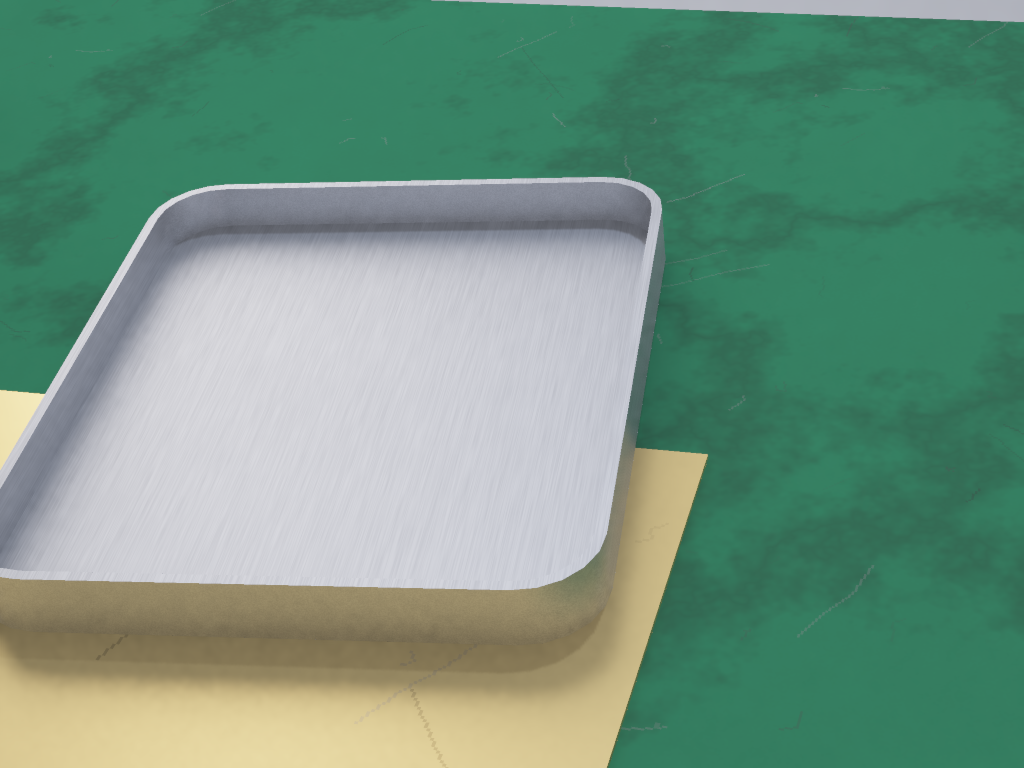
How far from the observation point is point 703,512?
369 mm

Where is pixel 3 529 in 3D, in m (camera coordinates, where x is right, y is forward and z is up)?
(-0.103, 0.378, -0.030)

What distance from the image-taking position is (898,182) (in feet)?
1.522

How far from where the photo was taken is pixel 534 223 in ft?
1.506

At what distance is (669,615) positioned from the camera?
1.137 feet

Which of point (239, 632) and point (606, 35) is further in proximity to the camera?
point (606, 35)

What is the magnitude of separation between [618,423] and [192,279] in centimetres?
13.4

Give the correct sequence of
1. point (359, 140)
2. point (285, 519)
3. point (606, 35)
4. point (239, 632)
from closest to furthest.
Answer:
1. point (239, 632)
2. point (285, 519)
3. point (359, 140)
4. point (606, 35)

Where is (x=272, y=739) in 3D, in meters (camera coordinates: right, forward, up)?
(-0.043, 0.330, -0.063)

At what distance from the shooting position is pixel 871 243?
442mm

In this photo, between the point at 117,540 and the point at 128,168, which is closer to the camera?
the point at 117,540

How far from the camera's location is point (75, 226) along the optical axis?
492 millimetres

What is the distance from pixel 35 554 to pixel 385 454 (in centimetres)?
7.4

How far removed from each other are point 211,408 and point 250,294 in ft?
0.150

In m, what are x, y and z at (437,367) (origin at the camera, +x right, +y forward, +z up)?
(-0.017, 0.413, 0.004)

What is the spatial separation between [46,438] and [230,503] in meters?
0.047

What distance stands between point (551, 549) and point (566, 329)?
75mm

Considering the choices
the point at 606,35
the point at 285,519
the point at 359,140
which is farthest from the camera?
the point at 606,35

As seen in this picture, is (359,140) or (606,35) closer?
(359,140)

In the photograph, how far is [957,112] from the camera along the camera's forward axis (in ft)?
1.606

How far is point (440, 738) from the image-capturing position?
326mm

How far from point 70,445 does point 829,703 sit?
17.6cm

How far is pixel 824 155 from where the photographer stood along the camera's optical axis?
0.479 metres
